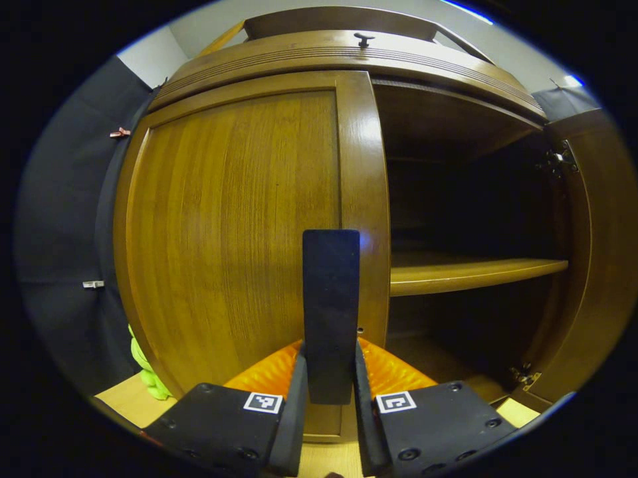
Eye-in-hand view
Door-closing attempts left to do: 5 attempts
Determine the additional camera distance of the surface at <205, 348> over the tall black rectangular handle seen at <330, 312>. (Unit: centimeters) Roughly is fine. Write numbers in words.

six centimetres

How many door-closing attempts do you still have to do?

5 attempts

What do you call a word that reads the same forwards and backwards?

A palindrome

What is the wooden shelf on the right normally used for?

It is used for holding and storing things.

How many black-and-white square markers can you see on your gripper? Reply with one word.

Two

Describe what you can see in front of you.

A gripper with orange fingers is at a black rectangular piece in front of a wooden cabinet whose right door is open and left door is closed.

